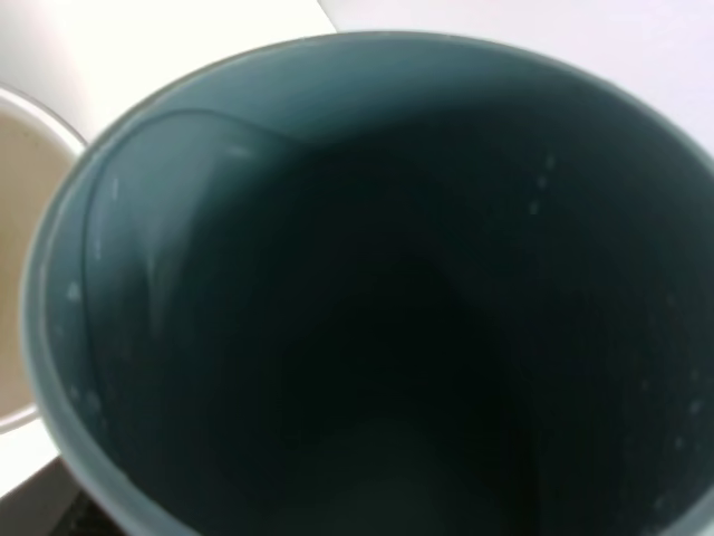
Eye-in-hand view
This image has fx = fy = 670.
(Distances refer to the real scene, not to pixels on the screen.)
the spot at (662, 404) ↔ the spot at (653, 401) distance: 2 mm
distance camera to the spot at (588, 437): 130 mm
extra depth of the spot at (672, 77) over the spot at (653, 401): 252 mm
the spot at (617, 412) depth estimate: 115 mm
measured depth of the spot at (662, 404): 103 mm
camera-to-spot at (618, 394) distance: 114 mm
